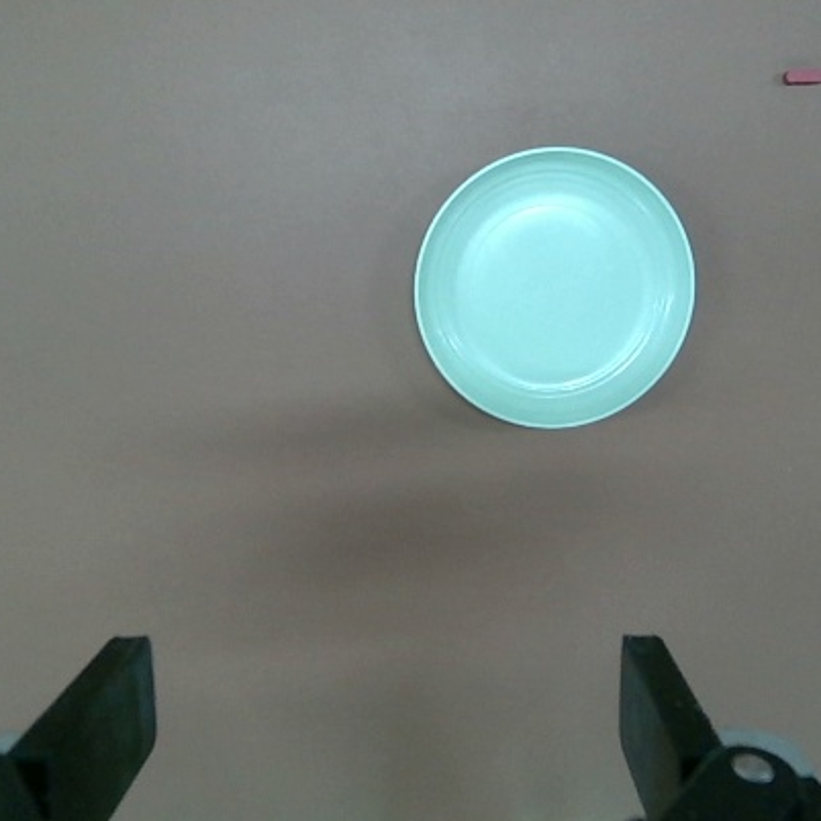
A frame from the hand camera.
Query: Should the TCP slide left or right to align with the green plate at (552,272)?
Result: right
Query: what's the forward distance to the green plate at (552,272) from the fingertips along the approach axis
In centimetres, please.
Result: 41.9 cm
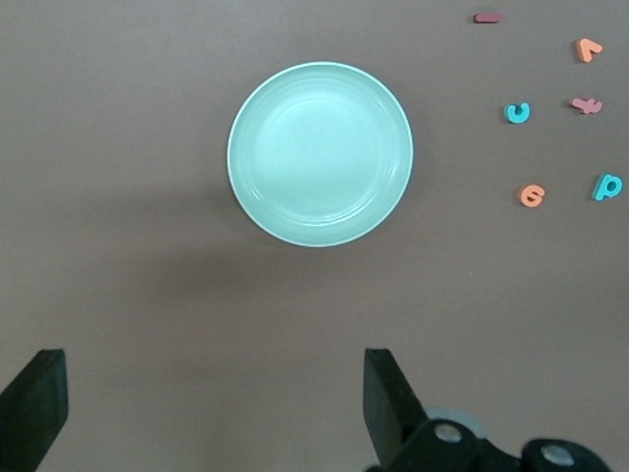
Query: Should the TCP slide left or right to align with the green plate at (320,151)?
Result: right
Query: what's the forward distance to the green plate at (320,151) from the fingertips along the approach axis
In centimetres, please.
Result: 39.4 cm
